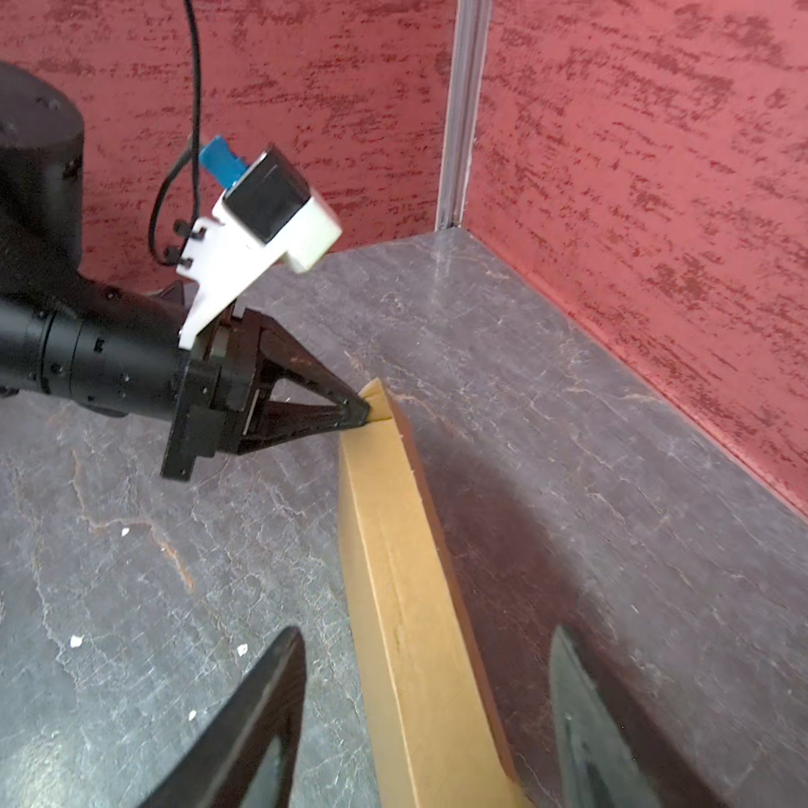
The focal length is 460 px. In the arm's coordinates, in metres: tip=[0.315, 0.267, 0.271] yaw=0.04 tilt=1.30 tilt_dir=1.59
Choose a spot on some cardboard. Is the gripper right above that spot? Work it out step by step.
Cardboard: pixel (441, 753)
Where the gripper would land: (395, 776)
Offset right in the picture ≈ 0.017 m
Offset up in the picture ≈ 0.006 m
Picture right, in the arm's axes = (cos(yaw), sin(yaw)) = (cos(0.04), sin(0.04)) = (0.999, 0.040)
Picture up, in the arm's axes = (-sin(yaw), cos(yaw)) = (-0.040, 0.999)
Move = offset right × picture right + offset up × picture up = 0.017 × (0.999, 0.040) + 0.006 × (-0.040, 0.999) = (0.017, 0.007) m
Goal = tip + move = (0.315, 0.267) + (0.017, 0.007) = (0.332, 0.274) m
Distance to move = √(0.017² + 0.007²) = 0.018 m
Lined up (within 0.02 m)? 0.018 < 0.02, so yes
